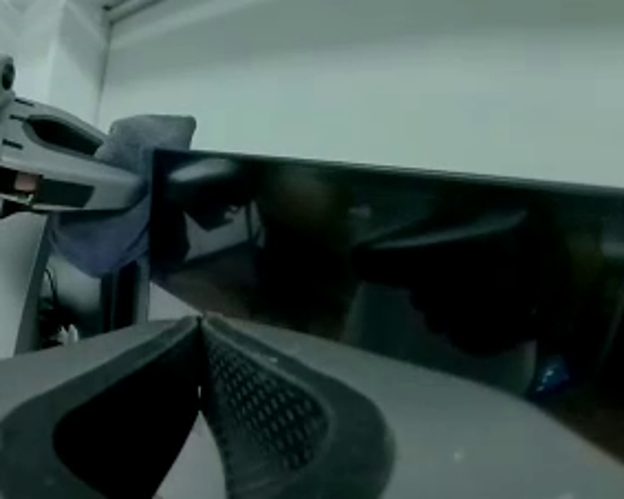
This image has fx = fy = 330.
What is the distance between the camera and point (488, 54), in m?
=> 0.457 m.
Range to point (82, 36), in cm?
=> It's 86.2 cm away.
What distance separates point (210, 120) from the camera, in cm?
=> Its depth is about 74.2 cm.
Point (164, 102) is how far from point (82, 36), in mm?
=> Close to 552 mm.
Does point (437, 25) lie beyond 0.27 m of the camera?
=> yep
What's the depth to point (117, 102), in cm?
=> It's 94.8 cm away.
